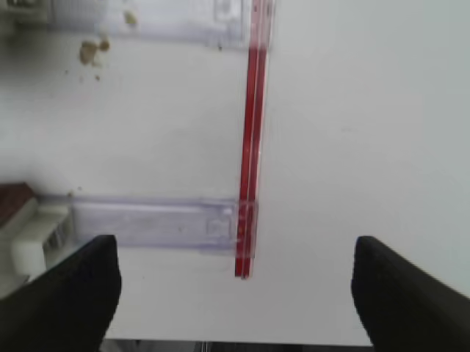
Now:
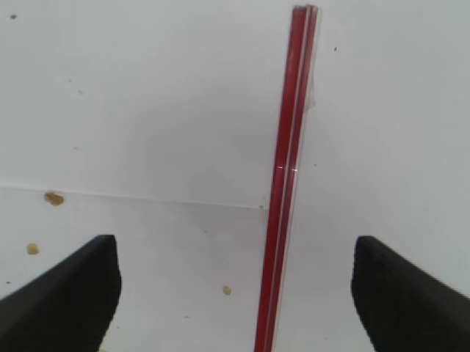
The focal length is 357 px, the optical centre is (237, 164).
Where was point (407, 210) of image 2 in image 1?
out of view
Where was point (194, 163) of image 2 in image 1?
out of view
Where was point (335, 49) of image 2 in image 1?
out of view
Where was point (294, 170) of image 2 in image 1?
out of view
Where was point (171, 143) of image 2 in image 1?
out of view
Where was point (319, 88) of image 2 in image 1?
out of view
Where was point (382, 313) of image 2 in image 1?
on the gripper
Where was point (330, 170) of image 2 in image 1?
out of view
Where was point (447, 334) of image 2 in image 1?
on the gripper
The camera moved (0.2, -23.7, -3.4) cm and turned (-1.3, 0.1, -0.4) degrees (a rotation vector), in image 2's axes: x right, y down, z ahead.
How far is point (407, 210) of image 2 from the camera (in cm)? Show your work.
Match in image 1: out of view, so can't triangulate
Estimated depth ≈ 18.7 cm
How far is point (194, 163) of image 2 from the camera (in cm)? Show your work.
Match in image 1: out of view, so can't triangulate
Estimated depth ≈ 17.4 cm
